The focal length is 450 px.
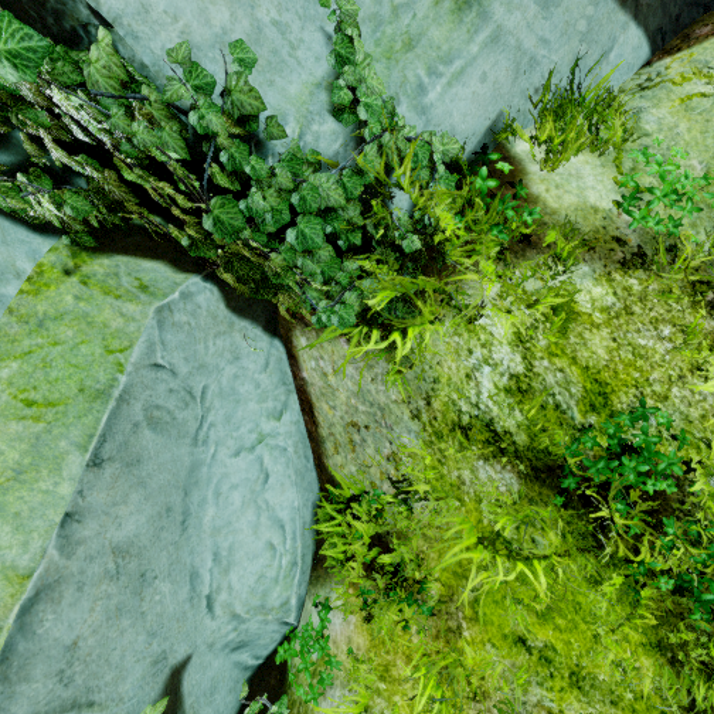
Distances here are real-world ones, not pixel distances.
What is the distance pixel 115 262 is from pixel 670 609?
3.61 meters

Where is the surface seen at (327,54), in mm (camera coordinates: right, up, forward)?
(-149, 1529, 2262)

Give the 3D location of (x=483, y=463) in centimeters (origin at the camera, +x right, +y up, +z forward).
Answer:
(80, -67, 289)

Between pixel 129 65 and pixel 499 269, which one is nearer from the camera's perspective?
pixel 129 65

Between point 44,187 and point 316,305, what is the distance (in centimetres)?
151

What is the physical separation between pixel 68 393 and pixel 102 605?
42.1 inches

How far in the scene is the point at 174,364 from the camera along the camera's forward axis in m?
2.62

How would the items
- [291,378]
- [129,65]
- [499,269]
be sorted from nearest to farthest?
[129,65], [499,269], [291,378]

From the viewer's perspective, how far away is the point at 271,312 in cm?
323

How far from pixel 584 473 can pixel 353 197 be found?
1.93m

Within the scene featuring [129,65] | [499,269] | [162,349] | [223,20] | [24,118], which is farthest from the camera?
[499,269]

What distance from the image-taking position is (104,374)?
2.34 m

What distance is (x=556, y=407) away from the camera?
2.78 metres

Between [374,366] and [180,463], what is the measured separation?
1353 mm

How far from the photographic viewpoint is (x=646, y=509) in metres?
2.60

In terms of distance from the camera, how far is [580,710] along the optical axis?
251 cm

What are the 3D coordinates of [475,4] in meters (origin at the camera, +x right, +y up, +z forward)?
(0.66, 1.97, 2.52)

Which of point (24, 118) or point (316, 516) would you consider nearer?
point (24, 118)

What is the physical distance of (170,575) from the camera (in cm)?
262

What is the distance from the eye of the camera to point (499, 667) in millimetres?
2515

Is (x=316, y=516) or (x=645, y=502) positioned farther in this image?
(x=316, y=516)

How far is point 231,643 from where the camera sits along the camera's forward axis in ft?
9.96

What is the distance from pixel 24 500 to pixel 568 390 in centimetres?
292
